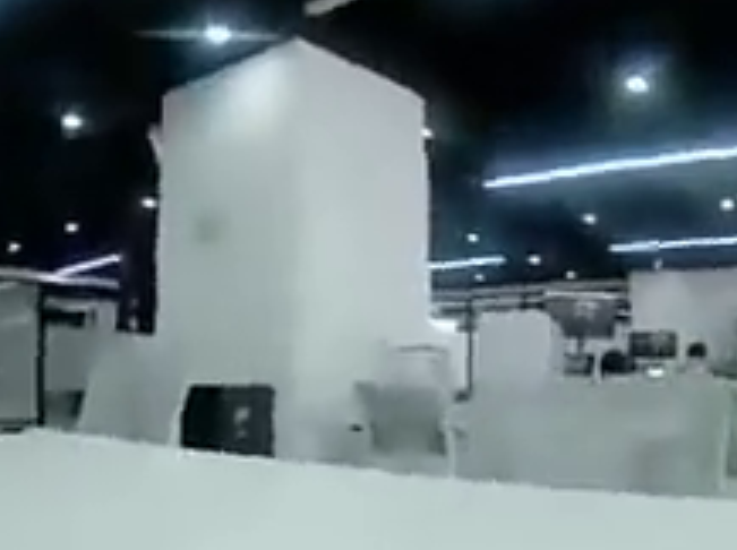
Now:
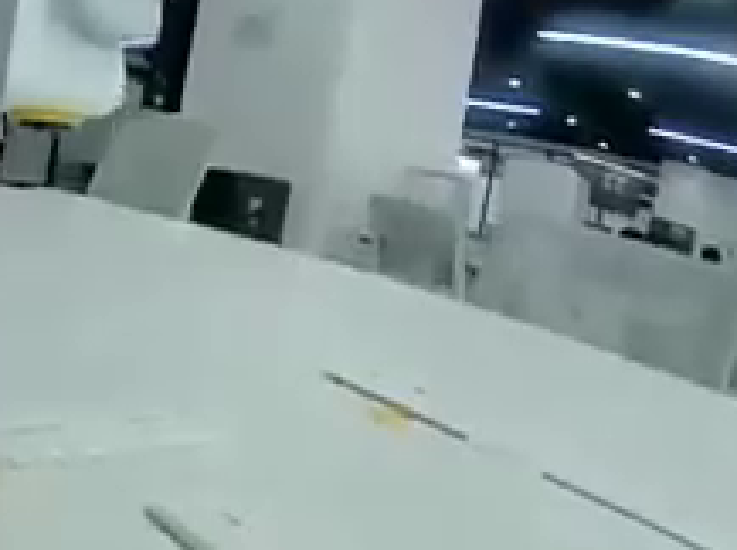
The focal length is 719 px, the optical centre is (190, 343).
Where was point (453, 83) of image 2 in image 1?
[413, 252]
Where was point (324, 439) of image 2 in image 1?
out of view
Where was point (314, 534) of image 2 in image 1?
out of view
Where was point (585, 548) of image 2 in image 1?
out of view
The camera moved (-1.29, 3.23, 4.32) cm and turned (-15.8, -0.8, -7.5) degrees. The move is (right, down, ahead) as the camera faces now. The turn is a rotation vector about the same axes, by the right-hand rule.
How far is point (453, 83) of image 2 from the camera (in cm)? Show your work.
In image 1: (413, 252)
Lens distortion: too large to triangulate
Depth by eye ≈ 290.5 cm
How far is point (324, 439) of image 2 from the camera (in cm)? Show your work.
In image 1: out of view, so can't triangulate
Depth by eye ≈ 31.8 cm
